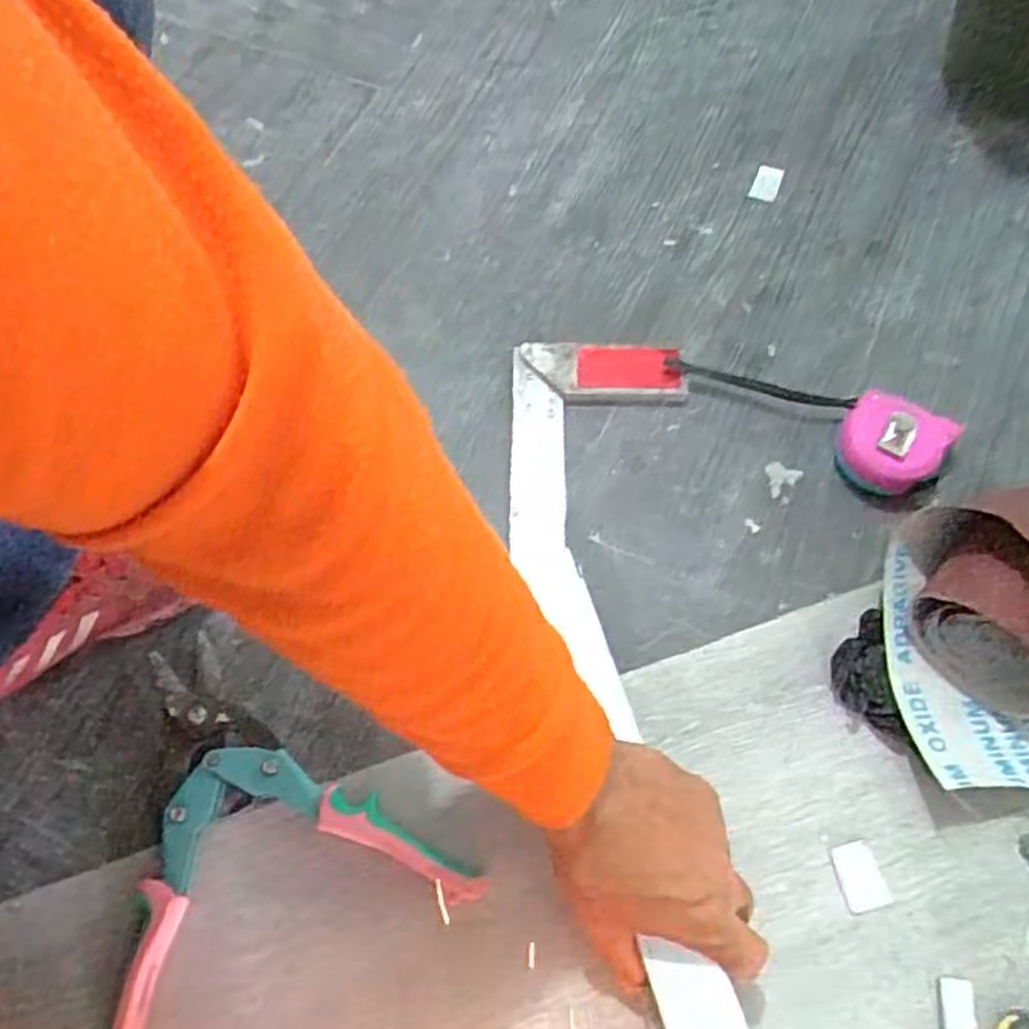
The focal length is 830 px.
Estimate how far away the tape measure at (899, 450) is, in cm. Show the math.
Edge pixels: (839, 425), (940, 470)
Physical size ≈ 7.4 cm
Size in pixels = √((940 - 839)² + (470 - 425)²) = 111 px
Depth = focal length · physical size / size in pixels = 830 · 7.4 / 111 = 55.3 cm
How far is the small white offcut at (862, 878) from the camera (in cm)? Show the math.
Edge pixels: (848, 842), (873, 911)
Physical size ≈ 4.1 cm
Size in pixels = √((873 - 848)² + (911 - 842)²) = 73 px
Depth = focal length · physical size / size in pixels = 830 · 4.1 / 73 = 46.6 cm
